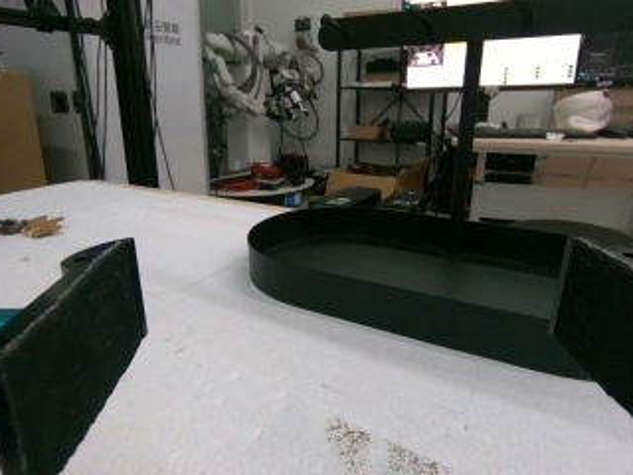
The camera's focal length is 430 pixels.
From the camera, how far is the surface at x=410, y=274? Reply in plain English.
The surface at x=410, y=274 appears at a camera distance of 342 millimetres.

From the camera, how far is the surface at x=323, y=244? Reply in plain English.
The surface at x=323, y=244 appears at a camera distance of 402 millimetres.

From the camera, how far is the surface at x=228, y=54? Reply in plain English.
The surface at x=228, y=54 appears at a camera distance of 3068 millimetres.

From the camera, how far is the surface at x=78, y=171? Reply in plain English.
The surface at x=78, y=171 appears at a camera distance of 2111 millimetres.

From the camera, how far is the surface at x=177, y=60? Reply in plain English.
The surface at x=177, y=60 appears at a camera distance of 2406 millimetres.

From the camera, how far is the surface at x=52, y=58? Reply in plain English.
The surface at x=52, y=58 appears at a camera distance of 1965 millimetres.

